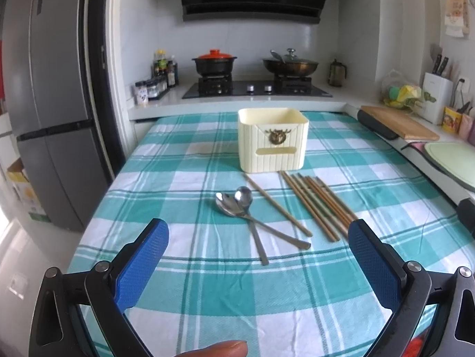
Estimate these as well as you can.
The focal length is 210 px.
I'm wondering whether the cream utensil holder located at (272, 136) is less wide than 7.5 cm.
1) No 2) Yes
1) No
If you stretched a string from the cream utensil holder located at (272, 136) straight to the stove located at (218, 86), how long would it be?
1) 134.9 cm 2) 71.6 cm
2) 71.6 cm
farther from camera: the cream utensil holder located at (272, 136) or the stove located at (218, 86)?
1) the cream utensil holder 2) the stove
2) the stove
